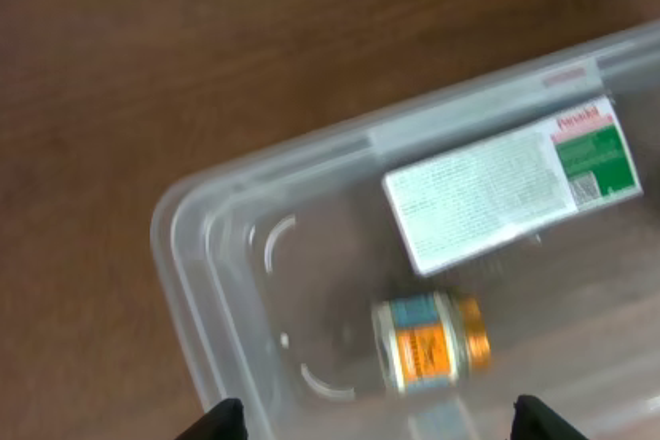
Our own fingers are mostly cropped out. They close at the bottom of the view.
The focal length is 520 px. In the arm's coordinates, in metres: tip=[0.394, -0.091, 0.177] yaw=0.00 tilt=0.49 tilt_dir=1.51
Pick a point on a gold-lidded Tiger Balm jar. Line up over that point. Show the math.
Gold-lidded Tiger Balm jar: at (431, 329)
Where the gripper would land: (369, 316)
Gap right in the image: about 0.029 m
Gap up in the image: about -0.002 m
Image right, in the arm's axes = (cos(yaw), sin(yaw)) = (cos(0.00), sin(0.00)) = (1.000, 0.000)
Image up, in the arm's axes = (-sin(yaw), cos(yaw)) = (0.000, 1.000)
Move = gap right * image right + gap up * image up = 0.029 * (1.000, 0.000) + (-0.002) * (0.000, 1.000) = (0.029, -0.002) m
Target = tip + move = (0.394, -0.091) + (0.029, -0.002) = (0.423, -0.093) m
Length of the move = sqrt(0.029^2 + (-0.002)^2) = 0.029 m
Lined up before the move (within 0.02 m)? 0.029 >= 0.02, so no
